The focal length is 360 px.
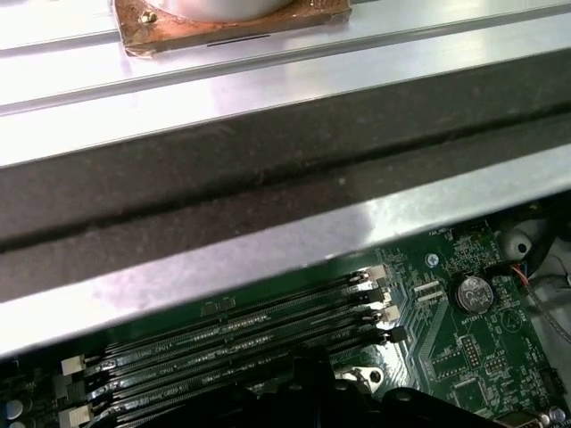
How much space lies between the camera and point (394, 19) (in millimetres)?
257

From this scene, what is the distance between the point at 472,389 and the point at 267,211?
7.71 inches

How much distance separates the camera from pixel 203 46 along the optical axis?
235 mm

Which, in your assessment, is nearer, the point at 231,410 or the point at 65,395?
the point at 231,410

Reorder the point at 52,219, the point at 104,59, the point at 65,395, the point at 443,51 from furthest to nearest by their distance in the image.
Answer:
1. the point at 443,51
2. the point at 104,59
3. the point at 65,395
4. the point at 52,219

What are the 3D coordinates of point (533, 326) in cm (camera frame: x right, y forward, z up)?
(13.8, 19.4, -6.0)

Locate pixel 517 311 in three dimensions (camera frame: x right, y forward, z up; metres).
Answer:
(0.130, 0.195, -0.052)

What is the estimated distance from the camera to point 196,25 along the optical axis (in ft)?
0.754

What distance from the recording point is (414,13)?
260 mm

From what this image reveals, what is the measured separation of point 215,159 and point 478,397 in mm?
205

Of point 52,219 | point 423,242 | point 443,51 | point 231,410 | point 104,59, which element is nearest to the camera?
point 52,219

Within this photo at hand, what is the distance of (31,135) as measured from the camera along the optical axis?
20.9 centimetres

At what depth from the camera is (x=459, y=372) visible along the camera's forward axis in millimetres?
184

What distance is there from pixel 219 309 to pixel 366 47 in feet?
0.670

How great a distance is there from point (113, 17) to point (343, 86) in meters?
0.161

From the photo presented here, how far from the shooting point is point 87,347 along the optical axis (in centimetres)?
16.6

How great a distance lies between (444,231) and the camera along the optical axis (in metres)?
0.202

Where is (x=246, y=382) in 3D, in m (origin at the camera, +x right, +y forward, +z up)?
(-0.018, 0.170, -0.079)

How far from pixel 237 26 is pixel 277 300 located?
180mm

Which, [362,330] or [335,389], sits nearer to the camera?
[335,389]

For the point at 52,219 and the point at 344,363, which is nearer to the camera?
the point at 52,219

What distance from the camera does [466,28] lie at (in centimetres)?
26.4

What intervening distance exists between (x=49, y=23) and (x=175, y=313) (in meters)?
0.208
